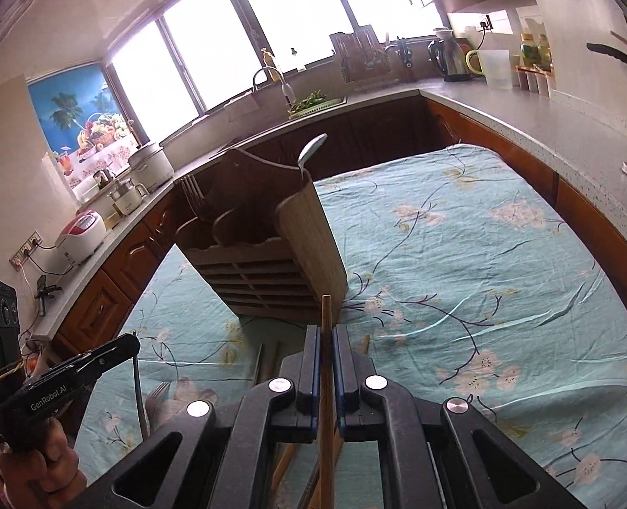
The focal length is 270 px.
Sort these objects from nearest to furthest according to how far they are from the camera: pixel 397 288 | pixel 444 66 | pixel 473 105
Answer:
1. pixel 397 288
2. pixel 473 105
3. pixel 444 66

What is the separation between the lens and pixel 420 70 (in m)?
1.132

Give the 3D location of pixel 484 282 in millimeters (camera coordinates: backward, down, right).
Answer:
(-213, 26, 162)

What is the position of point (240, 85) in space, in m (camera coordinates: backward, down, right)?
(-1.499, -1.152, -0.503)

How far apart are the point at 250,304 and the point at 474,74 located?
129.2 cm

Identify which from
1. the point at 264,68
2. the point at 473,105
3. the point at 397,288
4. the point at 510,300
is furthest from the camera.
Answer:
the point at 264,68

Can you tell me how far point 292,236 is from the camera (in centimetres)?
19.4

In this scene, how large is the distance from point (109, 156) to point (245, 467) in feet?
7.191

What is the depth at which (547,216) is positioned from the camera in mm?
231

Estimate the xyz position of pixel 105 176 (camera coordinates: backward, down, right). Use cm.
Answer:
(-132.3, -53.6, -140.0)

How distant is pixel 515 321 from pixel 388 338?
11.6 cm

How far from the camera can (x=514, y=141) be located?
34.6cm

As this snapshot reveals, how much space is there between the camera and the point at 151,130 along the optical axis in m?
1.700

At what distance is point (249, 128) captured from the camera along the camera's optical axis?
60.85 inches

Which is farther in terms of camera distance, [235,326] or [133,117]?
[133,117]

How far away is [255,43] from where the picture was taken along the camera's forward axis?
1.283 meters

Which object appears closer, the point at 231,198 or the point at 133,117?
the point at 231,198

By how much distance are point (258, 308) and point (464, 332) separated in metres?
0.206

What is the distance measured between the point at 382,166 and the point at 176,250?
1.625 feet

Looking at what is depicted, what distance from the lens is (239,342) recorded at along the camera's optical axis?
280 millimetres

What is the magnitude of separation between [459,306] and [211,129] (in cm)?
183.6

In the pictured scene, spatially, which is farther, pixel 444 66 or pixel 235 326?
pixel 444 66

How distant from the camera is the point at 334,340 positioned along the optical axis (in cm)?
10.7
